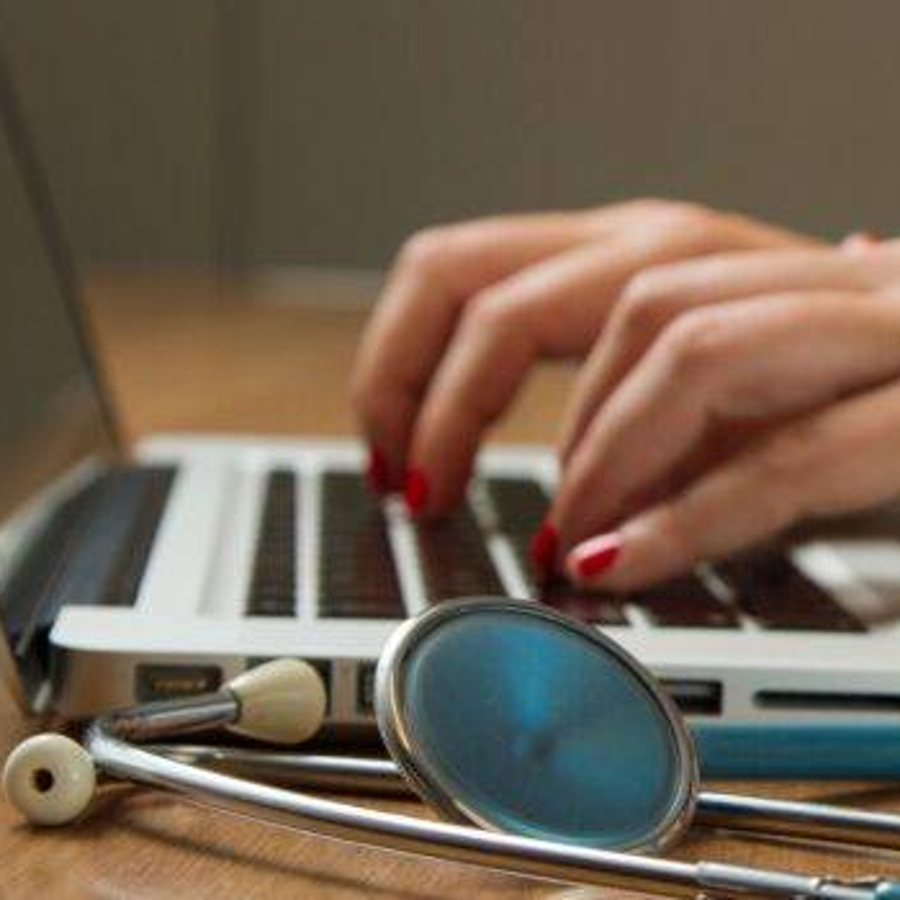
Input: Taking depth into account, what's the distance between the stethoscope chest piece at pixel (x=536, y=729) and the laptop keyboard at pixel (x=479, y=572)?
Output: 18.7 centimetres
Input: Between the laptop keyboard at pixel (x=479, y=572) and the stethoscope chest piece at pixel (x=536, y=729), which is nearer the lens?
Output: the stethoscope chest piece
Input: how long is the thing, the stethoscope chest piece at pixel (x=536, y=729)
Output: 4.4 centimetres
